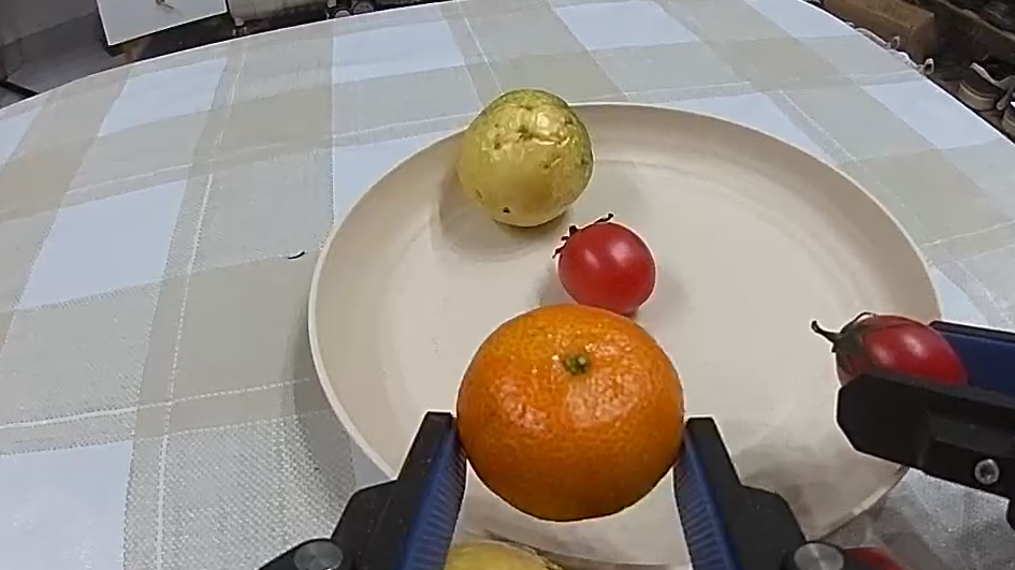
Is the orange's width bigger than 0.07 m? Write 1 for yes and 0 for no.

0

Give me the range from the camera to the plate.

It's about 0.244 m away.

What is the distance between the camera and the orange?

Roughly 0.104 m from the viewpoint.

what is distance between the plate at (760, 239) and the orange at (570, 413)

Straight line: 0.160 m.

